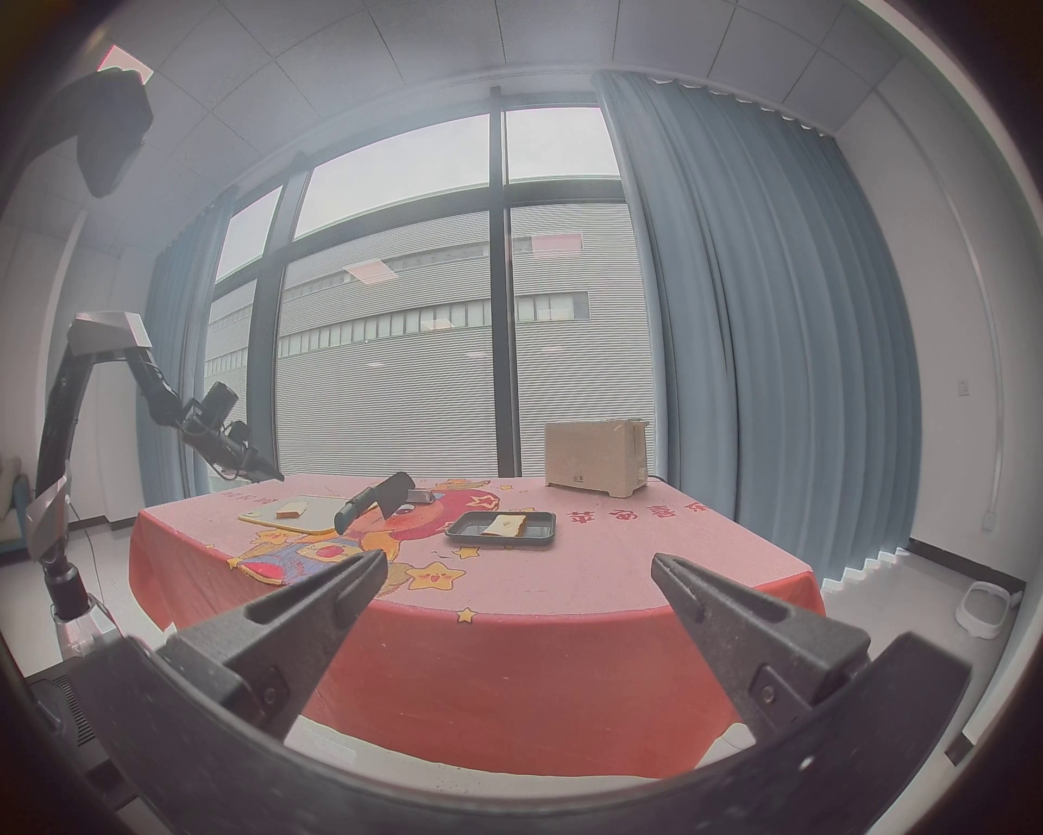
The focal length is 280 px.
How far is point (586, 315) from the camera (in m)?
1.110
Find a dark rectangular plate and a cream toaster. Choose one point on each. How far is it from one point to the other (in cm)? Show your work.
Dark rectangular plate: at (478, 534), depth ≈ 39.7 cm
Cream toaster: at (596, 457), depth ≈ 59.8 cm
Gap across the image ≈ 24.0 cm
Depth gap = 59.8 - 39.7 = 20.1 cm
Straight-line distance = √(gap across the image² + depth gap²) = √(24.0² + 20.1²) = 31.3 cm
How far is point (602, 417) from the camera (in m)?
1.116
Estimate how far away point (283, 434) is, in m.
1.373
